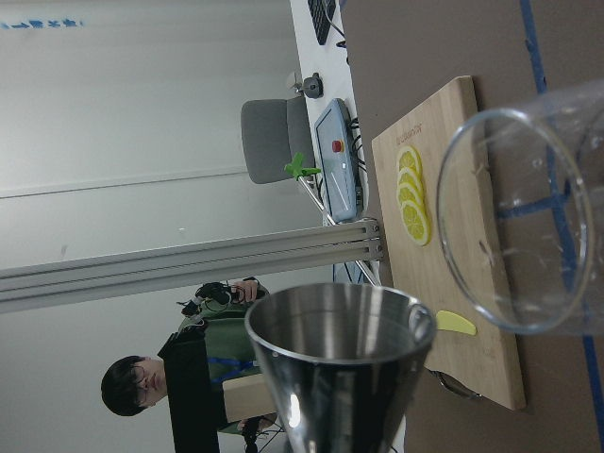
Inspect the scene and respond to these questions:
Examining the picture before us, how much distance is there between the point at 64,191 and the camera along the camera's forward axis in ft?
7.886

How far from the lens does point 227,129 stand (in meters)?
2.601

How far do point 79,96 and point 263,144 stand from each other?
43.57 inches

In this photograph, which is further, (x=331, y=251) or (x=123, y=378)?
(x=123, y=378)

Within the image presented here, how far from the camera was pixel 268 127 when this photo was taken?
225.1cm

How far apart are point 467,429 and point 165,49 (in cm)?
260.0

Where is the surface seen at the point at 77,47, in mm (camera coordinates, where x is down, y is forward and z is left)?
(-1021, 2461, 1263)

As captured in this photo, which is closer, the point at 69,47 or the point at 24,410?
the point at 24,410

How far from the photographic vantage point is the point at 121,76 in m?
2.500

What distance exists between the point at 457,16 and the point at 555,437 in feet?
1.344

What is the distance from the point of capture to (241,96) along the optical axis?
263.1 centimetres

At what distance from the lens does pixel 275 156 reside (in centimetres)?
227.2

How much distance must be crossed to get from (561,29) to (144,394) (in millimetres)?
1570

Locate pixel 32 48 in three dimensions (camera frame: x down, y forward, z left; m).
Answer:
(-0.999, 2.414, 1.493)

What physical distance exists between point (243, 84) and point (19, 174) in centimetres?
133.3

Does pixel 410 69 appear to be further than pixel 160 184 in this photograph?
No

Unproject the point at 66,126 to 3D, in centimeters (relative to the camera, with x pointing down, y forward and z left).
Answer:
(-56.6, 242.7, 130.7)

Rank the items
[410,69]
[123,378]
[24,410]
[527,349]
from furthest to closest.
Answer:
[24,410]
[123,378]
[410,69]
[527,349]

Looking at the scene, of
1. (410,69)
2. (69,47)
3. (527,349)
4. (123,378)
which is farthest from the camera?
(69,47)

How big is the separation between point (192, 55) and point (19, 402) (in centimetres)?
212.7

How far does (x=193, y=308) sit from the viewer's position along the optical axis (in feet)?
4.188

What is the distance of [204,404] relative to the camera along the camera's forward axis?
122.3 centimetres

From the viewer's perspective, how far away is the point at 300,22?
54.04 inches
